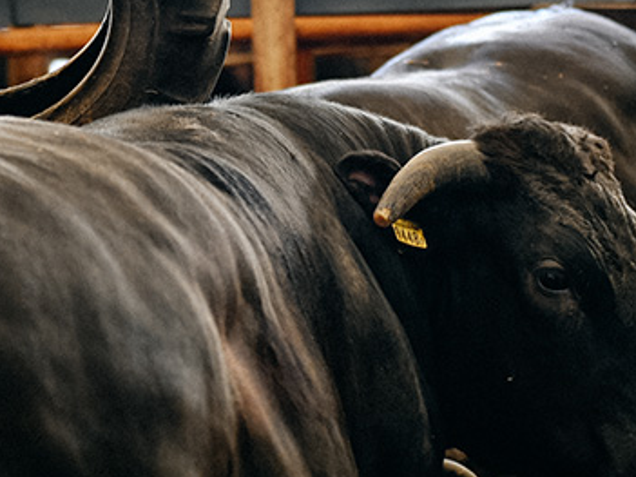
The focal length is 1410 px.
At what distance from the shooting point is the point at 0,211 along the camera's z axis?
1.32 metres

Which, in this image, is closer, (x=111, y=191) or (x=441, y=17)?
(x=111, y=191)

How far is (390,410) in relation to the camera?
6.69 feet

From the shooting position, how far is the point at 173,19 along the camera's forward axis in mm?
2846

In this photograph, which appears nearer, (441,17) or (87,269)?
(87,269)

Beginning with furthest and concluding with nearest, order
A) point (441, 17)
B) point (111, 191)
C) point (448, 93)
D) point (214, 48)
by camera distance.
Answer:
point (441, 17) > point (448, 93) > point (214, 48) > point (111, 191)

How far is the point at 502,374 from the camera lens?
2.36 meters

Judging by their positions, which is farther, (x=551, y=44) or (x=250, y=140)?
(x=551, y=44)

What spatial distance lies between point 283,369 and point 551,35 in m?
2.87

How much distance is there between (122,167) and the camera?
5.29ft

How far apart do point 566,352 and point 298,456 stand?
807 millimetres

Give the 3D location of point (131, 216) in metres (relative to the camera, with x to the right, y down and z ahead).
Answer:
(-0.20, -0.02, 1.50)

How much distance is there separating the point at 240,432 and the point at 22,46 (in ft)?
15.9

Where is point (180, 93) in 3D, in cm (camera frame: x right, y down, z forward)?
(-28, -30, 287)

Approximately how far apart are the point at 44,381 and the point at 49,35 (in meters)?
5.14

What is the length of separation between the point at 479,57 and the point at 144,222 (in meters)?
2.78

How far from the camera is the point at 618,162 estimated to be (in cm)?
401

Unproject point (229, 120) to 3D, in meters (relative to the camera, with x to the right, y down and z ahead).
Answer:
(-0.14, -0.18, 2.18)

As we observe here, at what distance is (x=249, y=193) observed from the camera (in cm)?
193

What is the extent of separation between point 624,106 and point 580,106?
25cm

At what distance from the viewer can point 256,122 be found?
7.40 ft

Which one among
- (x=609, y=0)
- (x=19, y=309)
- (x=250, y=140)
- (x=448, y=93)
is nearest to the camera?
(x=19, y=309)

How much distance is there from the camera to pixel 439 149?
229 centimetres
